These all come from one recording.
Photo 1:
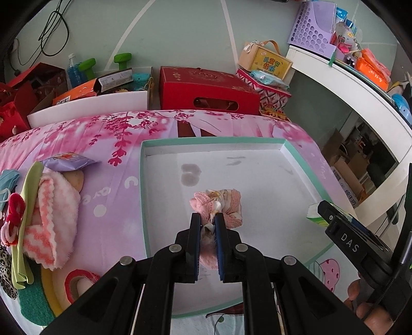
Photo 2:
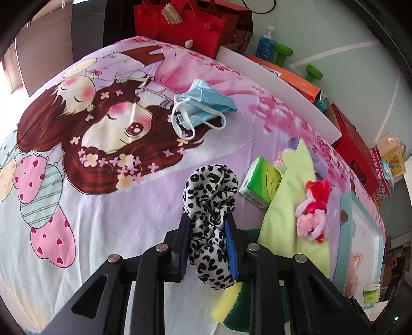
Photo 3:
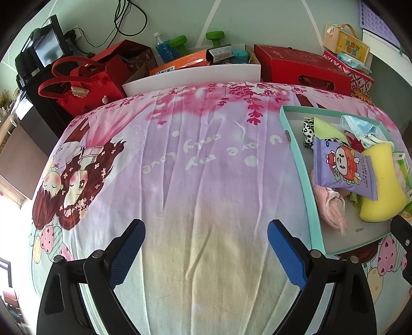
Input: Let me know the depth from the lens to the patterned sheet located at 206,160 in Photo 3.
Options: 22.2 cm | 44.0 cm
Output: 22.2 cm
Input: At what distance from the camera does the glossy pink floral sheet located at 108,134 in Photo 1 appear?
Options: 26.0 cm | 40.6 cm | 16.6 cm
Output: 26.0 cm
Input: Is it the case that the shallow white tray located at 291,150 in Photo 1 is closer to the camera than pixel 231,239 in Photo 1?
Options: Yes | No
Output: No
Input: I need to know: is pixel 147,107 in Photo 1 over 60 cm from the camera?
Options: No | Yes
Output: No
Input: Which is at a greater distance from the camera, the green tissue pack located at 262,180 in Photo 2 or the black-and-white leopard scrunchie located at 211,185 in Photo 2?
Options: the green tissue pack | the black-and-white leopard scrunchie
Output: the green tissue pack
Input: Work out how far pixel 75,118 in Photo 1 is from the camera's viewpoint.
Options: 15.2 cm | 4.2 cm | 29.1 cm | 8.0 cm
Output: 29.1 cm
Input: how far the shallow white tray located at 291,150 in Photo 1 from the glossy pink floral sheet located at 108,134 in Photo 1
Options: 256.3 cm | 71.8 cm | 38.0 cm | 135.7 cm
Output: 38.0 cm
